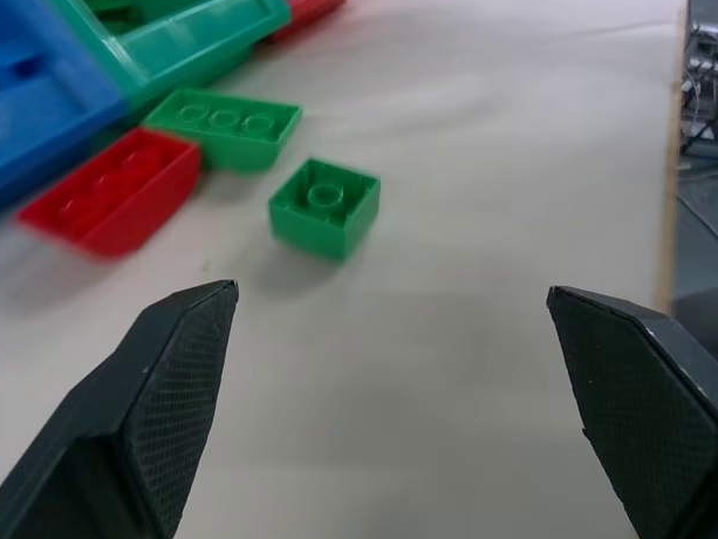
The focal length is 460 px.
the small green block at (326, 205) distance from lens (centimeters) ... 16.1
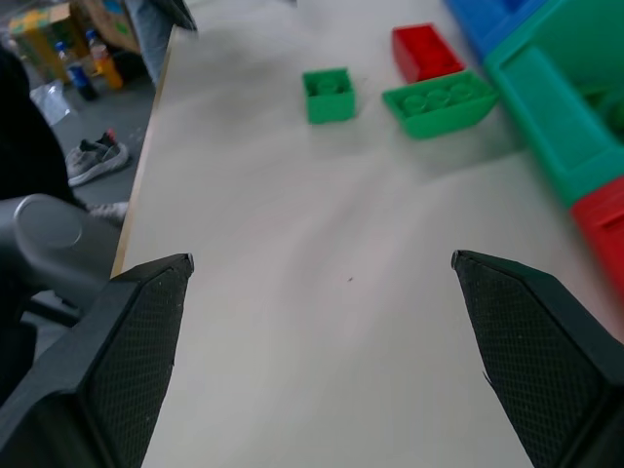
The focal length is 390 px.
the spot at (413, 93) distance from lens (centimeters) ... 23.2
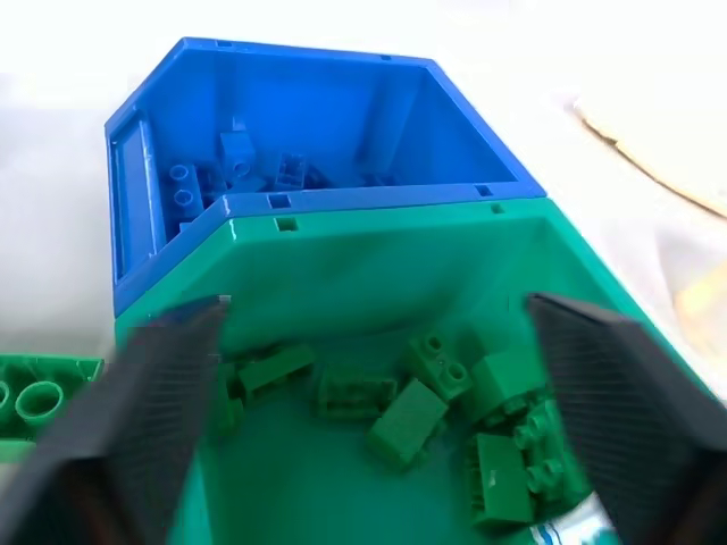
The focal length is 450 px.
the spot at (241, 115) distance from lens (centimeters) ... 22.9
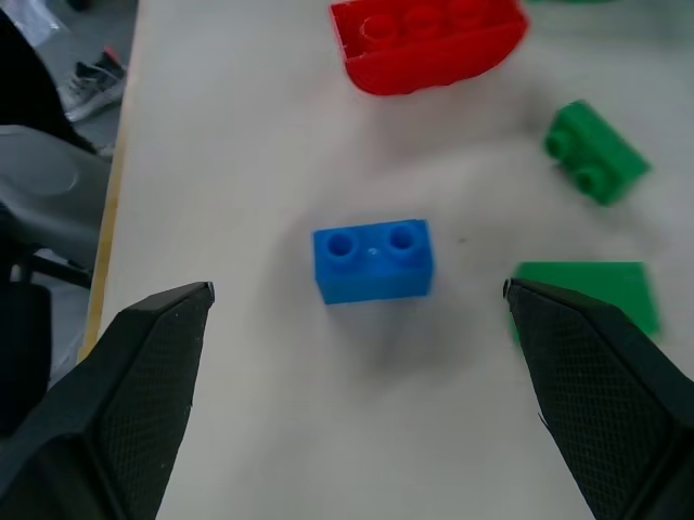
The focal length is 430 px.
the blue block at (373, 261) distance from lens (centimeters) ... 11.2
